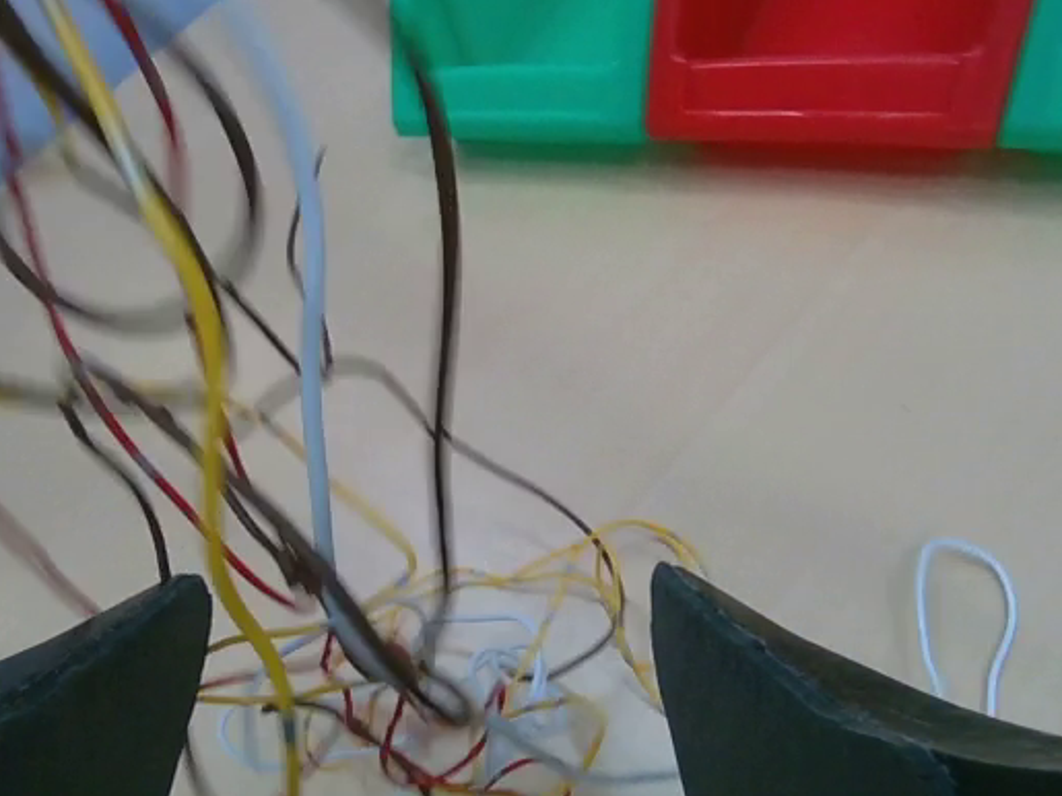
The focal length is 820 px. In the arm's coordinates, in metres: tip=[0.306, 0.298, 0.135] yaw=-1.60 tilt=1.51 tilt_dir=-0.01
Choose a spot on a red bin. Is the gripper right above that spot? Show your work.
Red bin: at (860, 64)
Where the gripper would land: (557, 765)
Error right in the picture ≈ 0.135 m
Error up in the picture ≈ 0.207 m
Picture right, in the arm's axes = (cos(yaw), sin(yaw)) = (cos(-1.60), sin(-1.60)) = (-0.029, -1.000)
Picture up, in the arm's axes = (-sin(yaw), cos(yaw)) = (1.000, -0.029)
Move = error right · picture right + error up · picture up = 0.135 · (-0.029, -1.000) + 0.207 · (1.000, -0.029) = (0.203, -0.141) m
Target = tip + move = (0.306, 0.298) + (0.203, -0.141) = (0.509, 0.157) m
Length of the move = √(0.203² + (-0.141)²) = 0.247 m
Lined up (within 0.02 m)? 0.247 ≥ 0.02, so no
